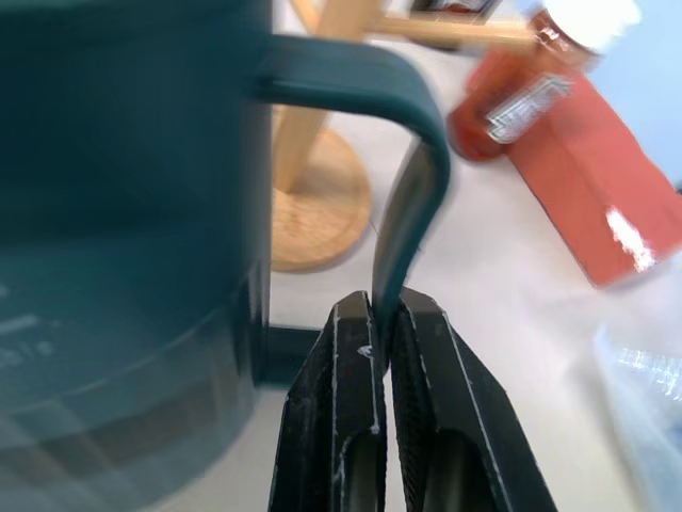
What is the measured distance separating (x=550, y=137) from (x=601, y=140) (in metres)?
0.04

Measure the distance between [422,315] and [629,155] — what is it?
0.34 meters

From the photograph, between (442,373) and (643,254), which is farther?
(643,254)

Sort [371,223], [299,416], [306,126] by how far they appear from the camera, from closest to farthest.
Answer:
[299,416] → [306,126] → [371,223]

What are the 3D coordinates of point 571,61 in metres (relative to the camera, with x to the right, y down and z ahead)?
(0.150, -0.124, 0.265)

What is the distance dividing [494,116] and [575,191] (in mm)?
86

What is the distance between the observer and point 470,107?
0.32m

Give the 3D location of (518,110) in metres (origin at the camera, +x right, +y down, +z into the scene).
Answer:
(0.133, -0.106, 0.304)

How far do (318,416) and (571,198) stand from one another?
33.0cm

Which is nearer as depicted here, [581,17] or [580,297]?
[581,17]

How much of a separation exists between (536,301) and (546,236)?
0.228 feet

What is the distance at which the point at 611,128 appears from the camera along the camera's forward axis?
1.082ft

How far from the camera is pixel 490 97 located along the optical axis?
30.7 cm

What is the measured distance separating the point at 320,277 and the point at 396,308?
173 mm

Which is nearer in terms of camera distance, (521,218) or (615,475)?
(615,475)

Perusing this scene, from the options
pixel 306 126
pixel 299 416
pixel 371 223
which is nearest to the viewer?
pixel 299 416

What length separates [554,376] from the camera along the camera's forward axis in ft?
0.95

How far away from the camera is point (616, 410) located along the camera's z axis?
27.0 cm

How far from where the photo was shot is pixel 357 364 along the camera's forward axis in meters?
0.07

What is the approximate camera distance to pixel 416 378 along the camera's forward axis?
0.216ft

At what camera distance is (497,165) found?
0.37m

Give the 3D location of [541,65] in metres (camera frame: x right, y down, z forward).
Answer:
(0.136, -0.125, 0.274)

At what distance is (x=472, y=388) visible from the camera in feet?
0.21
